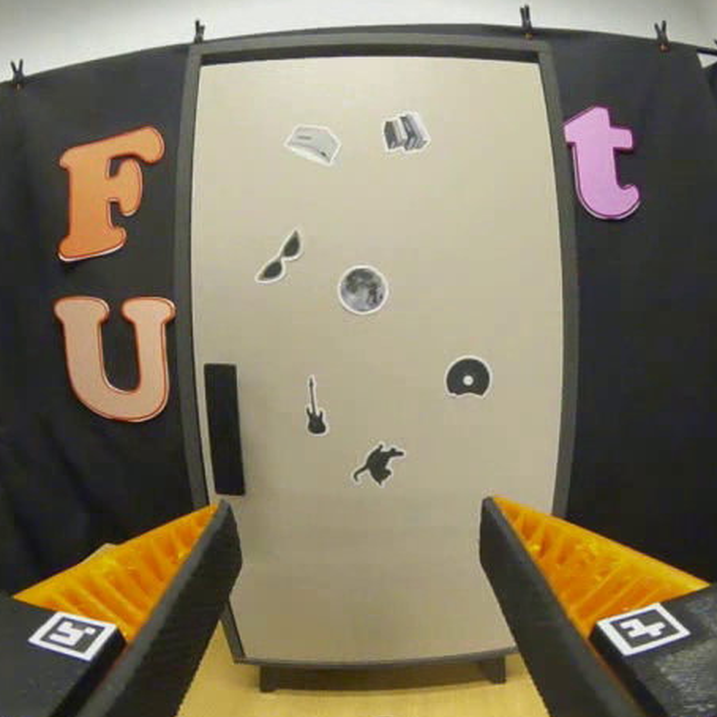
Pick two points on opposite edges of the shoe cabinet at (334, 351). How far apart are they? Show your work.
True span ≈ 33.2 cm
Opposite edges: (191, 354), (576, 348)
Span in pixels = √((576 − 191)² + (354 − 348)²) = 385 px
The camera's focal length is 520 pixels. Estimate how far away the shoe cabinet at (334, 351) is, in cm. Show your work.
Distance from the camera = focal length × true span / span in pixels = 520 × 33.2 / 385 = 44.8 cm
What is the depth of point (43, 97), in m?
1.009
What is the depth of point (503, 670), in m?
0.500
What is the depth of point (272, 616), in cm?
42.4
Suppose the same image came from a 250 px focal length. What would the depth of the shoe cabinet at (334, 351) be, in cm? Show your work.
Distance from the camera = focal length × true span / span in pixels = 250 × 33.2 / 385 = 21.6 cm
